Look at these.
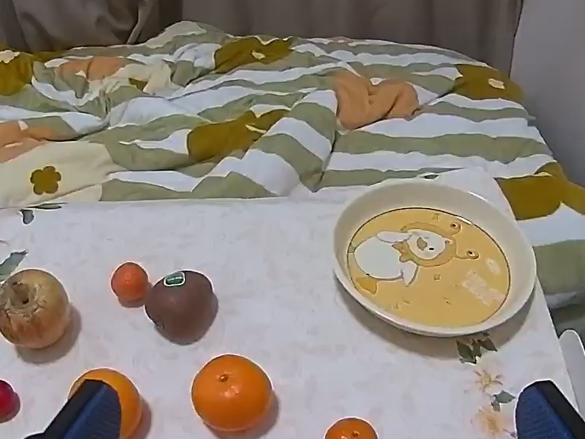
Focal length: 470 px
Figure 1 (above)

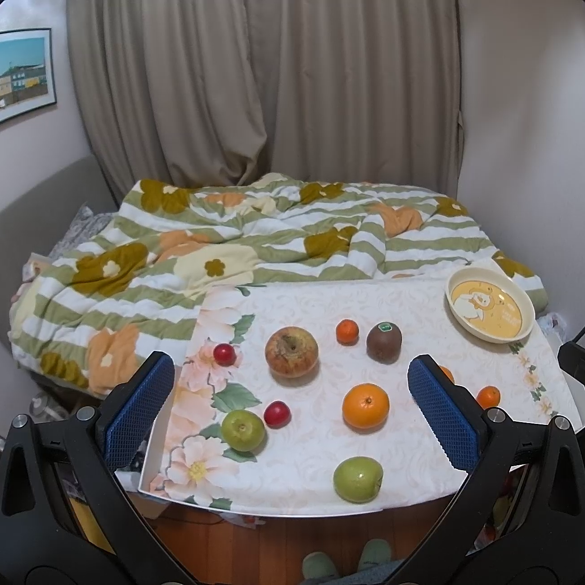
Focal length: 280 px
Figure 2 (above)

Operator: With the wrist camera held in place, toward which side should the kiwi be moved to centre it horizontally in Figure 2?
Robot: left
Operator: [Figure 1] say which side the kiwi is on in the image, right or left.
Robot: left
